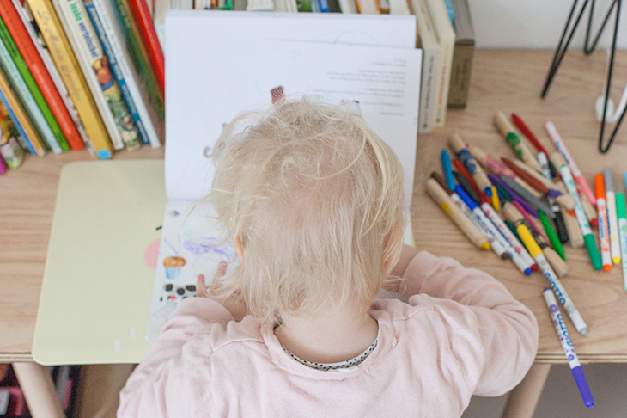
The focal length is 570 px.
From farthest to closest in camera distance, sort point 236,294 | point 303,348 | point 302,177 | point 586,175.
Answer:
point 586,175 → point 236,294 → point 303,348 → point 302,177

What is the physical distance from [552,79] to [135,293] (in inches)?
32.7

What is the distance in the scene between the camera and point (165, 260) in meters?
0.83

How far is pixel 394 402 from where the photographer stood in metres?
0.62

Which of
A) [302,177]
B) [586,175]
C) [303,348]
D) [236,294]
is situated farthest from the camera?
[586,175]

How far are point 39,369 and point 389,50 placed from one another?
691 mm

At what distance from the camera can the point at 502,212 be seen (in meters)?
0.88

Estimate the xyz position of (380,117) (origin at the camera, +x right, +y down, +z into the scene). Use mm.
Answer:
(102, -139, 854)

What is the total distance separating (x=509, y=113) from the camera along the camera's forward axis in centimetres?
102

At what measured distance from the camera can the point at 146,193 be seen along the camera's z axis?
93cm

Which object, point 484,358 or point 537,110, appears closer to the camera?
point 484,358

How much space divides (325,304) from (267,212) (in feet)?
0.40

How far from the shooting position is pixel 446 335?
639 mm

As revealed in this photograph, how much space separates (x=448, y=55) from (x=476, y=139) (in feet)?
0.53

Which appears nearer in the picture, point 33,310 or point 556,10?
point 33,310

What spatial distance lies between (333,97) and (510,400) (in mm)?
594

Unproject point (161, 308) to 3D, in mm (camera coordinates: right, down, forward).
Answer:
(-208, 136, 785)

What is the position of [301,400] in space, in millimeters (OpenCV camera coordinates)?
(-12, 202, 601)

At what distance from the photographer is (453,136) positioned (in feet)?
3.16

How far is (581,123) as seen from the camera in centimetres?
101

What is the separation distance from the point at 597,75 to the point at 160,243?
2.86ft

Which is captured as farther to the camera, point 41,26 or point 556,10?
point 556,10

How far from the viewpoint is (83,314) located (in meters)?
0.78
